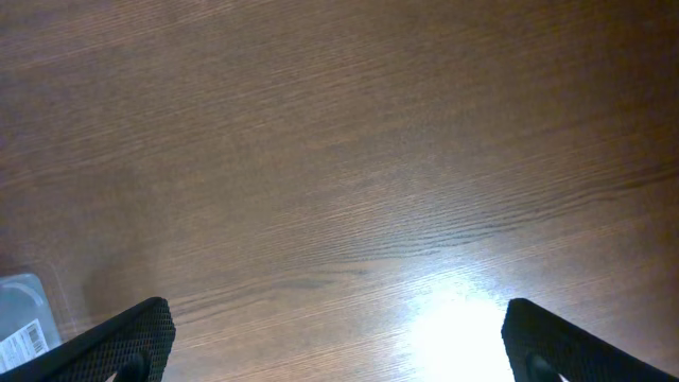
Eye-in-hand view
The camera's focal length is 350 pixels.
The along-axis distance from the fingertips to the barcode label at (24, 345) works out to 14.1 centimetres.
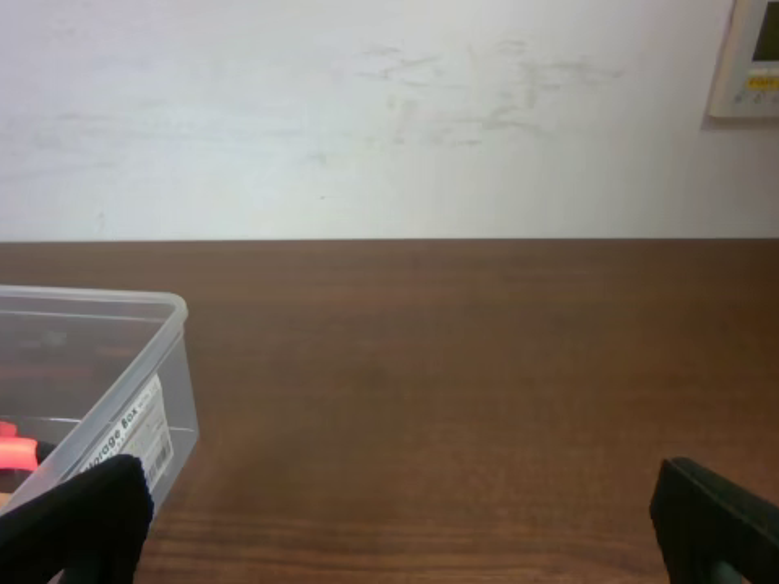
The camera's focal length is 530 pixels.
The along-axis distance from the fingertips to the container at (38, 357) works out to 21.5 centimetres.
